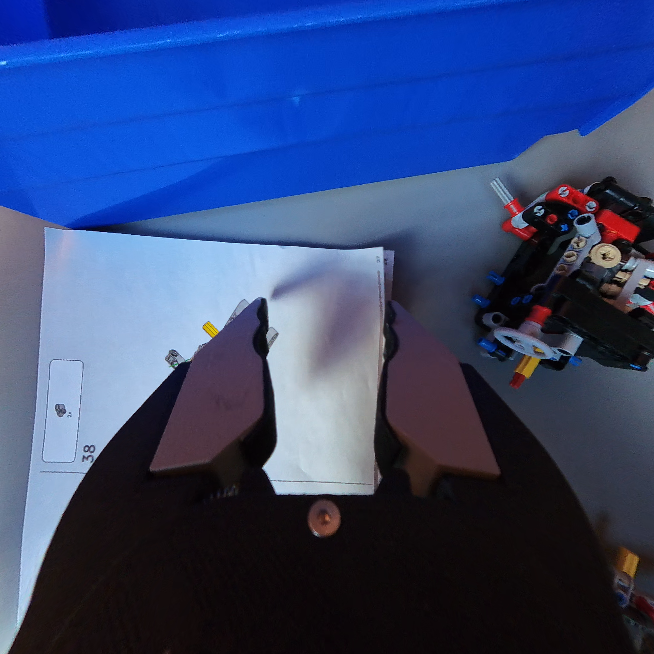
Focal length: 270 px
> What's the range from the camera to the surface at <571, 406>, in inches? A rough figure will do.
Approx. 7 in.
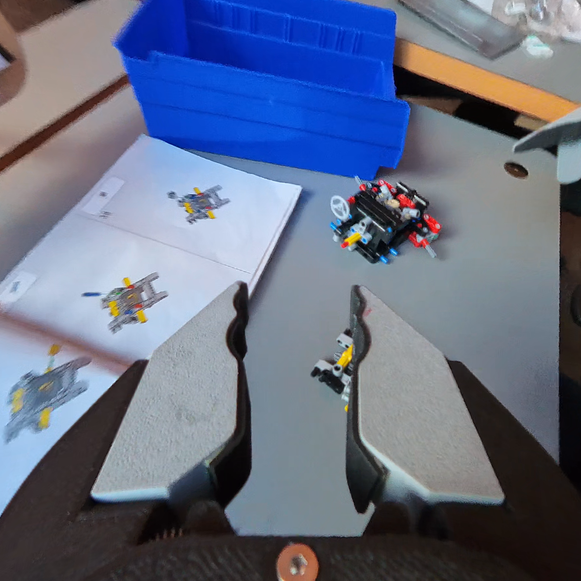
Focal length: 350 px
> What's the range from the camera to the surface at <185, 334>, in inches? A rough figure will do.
Approx. 4 in.
